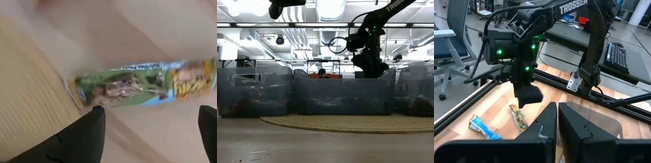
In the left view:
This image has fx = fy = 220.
- distance camera to the bar at (151, 85) (centimeters): 16.5
